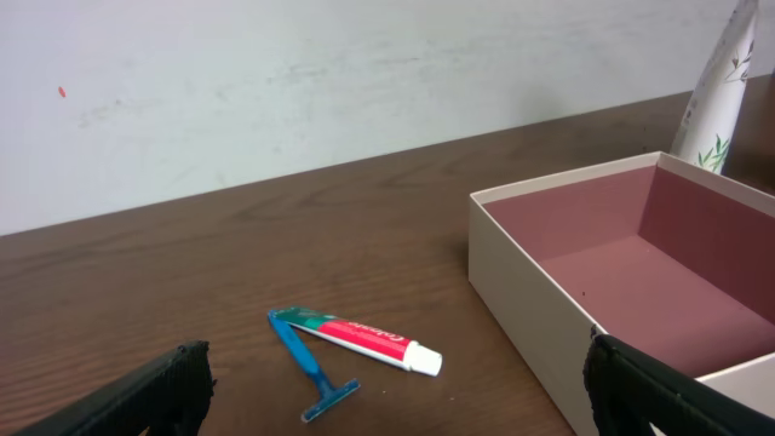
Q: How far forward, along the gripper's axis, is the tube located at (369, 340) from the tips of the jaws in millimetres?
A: Roughly 154mm
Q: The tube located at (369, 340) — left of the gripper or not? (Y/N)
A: Y
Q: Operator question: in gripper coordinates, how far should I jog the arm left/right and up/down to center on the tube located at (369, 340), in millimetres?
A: 15mm to the left, 140mm down
